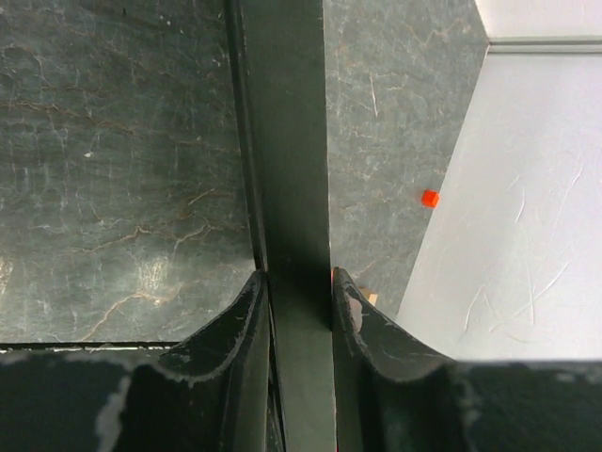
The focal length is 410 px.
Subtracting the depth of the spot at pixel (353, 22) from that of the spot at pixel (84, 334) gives -167 millimeters.
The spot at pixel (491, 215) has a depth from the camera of 865 millimeters.
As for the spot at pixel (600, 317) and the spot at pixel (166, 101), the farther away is the spot at pixel (600, 317).
